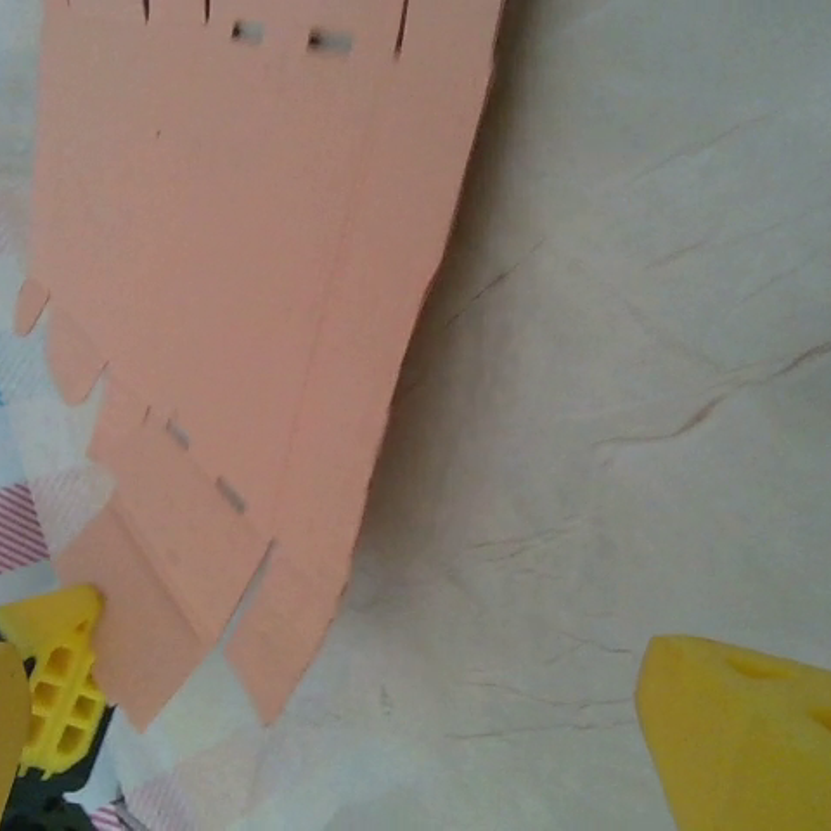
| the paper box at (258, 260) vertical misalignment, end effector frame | up: 2.1 cm |
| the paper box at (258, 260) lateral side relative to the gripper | left |
